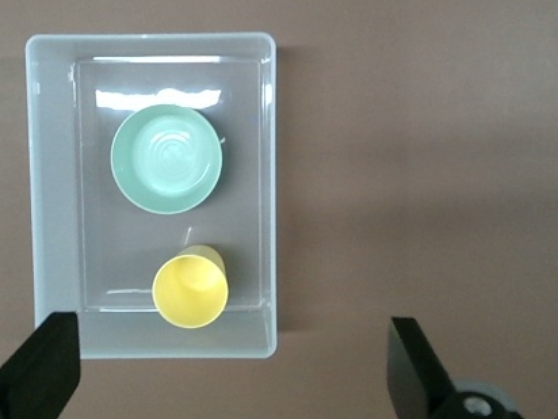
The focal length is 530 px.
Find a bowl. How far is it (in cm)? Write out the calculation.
Position in the image: (167, 157)
Endpoints: (110, 160), (222, 160)
Size in pixels = 222 - 110 = 112 px
Real size: about 12.7 cm
Distance from the camera = focal length * real size / size in pixels = 530 * 12.7 / 112 = 60.1 cm
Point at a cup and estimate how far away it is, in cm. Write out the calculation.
Position in the image: (188, 288)
Endpoints: (152, 287), (228, 287)
Size in pixels = 228 - 152 = 76 px
Real size: about 7.9 cm
Distance from the camera = focal length * real size / size in pixels = 530 * 7.9 / 76 = 55.1 cm
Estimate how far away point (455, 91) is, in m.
0.611
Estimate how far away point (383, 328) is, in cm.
62.5
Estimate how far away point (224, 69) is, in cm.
60.9
